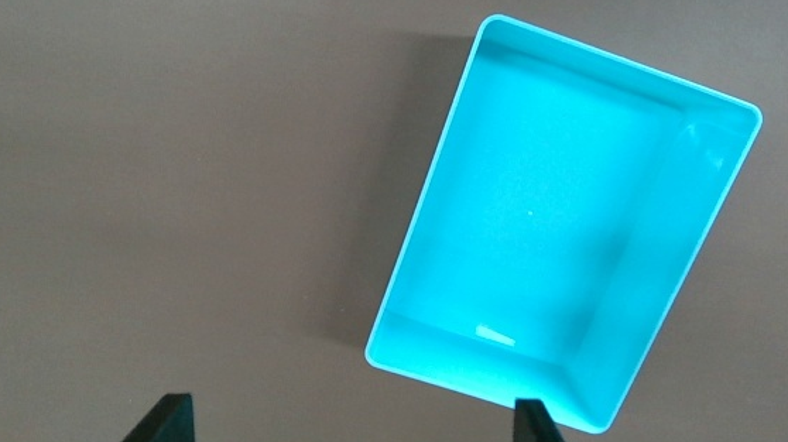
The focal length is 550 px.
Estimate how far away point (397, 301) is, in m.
0.588
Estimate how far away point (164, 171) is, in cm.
56.2
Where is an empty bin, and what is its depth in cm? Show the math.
Position in the image: (646, 322)
Edges: (423, 185), (684, 278)
Size in the image = sqrt((684 - 423)^2 + (278 - 185)^2) = 277 px
Physical size: about 25.1 cm
Distance = focal length * physical size / size in the image = 550 * 25.1 / 277 = 49.8 cm
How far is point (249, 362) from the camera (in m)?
0.615
